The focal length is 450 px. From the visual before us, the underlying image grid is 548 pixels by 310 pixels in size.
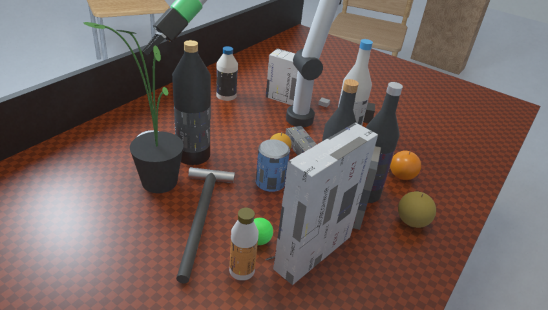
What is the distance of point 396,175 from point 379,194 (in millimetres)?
104

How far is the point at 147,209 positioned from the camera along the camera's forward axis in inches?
40.06

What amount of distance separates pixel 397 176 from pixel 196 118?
1.745 feet

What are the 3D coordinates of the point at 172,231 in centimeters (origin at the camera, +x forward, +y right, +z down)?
(97.2, -21.8, 16.4)

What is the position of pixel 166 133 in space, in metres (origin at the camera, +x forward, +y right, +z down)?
(1.075, -0.255, -0.051)

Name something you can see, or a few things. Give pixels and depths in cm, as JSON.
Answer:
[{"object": "bottle", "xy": [243, 245], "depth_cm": 82.7}, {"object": "hammer", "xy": [200, 216], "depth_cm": 97.9}, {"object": "box", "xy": [322, 199], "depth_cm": 79.5}]

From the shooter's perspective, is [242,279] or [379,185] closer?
[242,279]

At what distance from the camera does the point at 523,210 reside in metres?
2.21

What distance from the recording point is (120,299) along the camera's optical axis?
32.63 inches

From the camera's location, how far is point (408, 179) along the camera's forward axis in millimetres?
1190

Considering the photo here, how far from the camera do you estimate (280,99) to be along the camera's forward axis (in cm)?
144.9

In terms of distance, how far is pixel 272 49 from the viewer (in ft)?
5.83

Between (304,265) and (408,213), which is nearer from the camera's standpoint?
(304,265)

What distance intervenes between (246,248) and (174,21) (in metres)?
0.58

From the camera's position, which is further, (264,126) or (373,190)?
(264,126)

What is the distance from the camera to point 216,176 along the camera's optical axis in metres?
1.10

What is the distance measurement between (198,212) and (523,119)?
1148 millimetres

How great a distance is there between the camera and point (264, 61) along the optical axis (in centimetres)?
168.8
